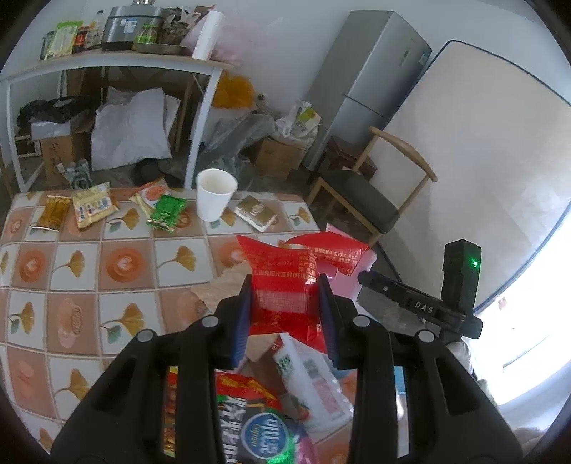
Pixel (395,356) or pixel (424,147): which one is farther away from the camera? pixel (424,147)
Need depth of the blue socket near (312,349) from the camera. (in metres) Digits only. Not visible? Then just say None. None
Point to a gold pack. Not visible? Then just say None. (255,212)
Locate the white paper cup with one point. Not visible? Then just say None. (213,194)
Do you see a fridge anywhere? Reply YES or NO. YES
Estimate the camera's range to pixel (110,190). (in metres) Digits only. 0.326
Is a green packet visible? Reply YES or NO. YES
